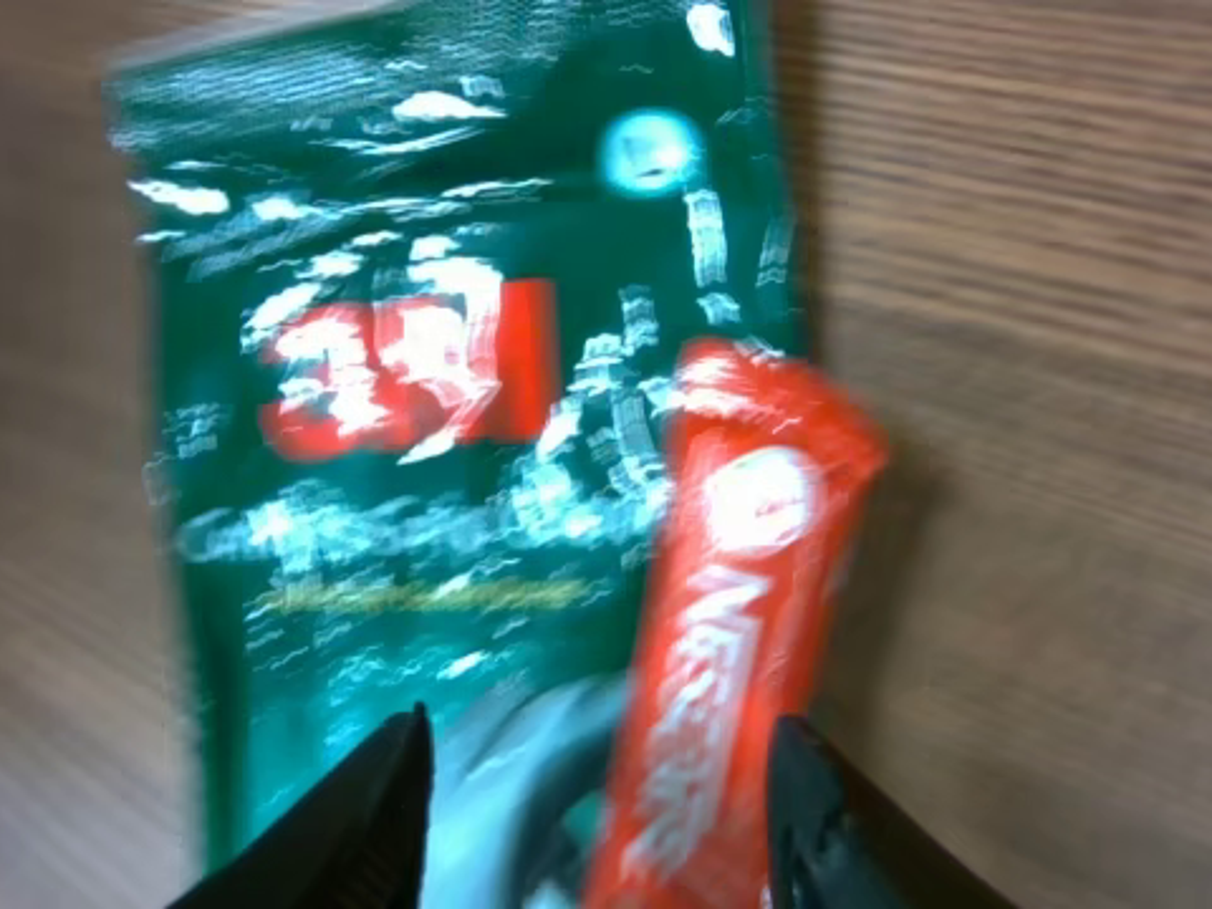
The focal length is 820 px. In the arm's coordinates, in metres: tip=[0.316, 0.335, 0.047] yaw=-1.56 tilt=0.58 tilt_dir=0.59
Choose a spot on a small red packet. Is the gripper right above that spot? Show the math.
Small red packet: pixel (776, 450)
Spot straight below the gripper: (676, 685)
Error right in the picture ≈ 0.016 m
Error up in the picture ≈ 0.037 m
Picture right, in the arm's axes = (cos(yaw), sin(yaw)) = (cos(-1.56), sin(-1.56)) = (0.011, -1.000)
Picture up, in the arm's axes = (-sin(yaw), cos(yaw)) = (1.000, 0.011)
Move = error right * picture right + error up * picture up = 0.016 * (0.011, -1.000) + 0.037 * (1.000, 0.011) = (0.037, -0.016) m
New position = tip + move = (0.316, 0.335) + (0.037, -0.016) = (0.353, 0.319) m
Distance to move = sqrt(0.037^2 + (-0.016)^2) = 0.040 m
Lined up (within 0.02 m)? 0.040 >= 0.02, so no
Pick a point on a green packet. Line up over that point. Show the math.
Green packet: pixel (458, 185)
Spot straight below the gripper: (676, 685)
Error right in the picture ≈ -0.045 m
Error up in the picture ≈ 0.088 m
Picture right, in the arm's axes = (cos(yaw), sin(yaw)) = (cos(-1.56), sin(-1.56)) = (0.011, -1.000)
Picture up, in the arm's axes = (-sin(yaw), cos(yaw)) = (1.000, 0.011)
Move = error right * picture right + error up * picture up = -0.045 * (0.011, -1.000) + 0.088 * (1.000, 0.011) = (0.088, 0.046) m
New position = tip + move = (0.316, 0.335) + (0.088, 0.046) = (0.404, 0.381) m
Distance to move = sqrt(0.088^2 + 0.046^2) = 0.099 m
Lined up before the move (within 0.02 m)? 0.099 >= 0.02, so no
